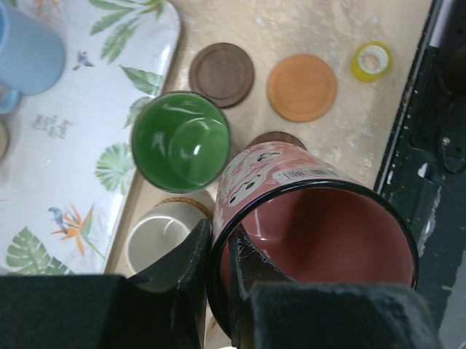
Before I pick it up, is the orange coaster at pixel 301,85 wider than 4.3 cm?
Yes
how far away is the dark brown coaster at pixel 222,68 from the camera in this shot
~38.3 cm
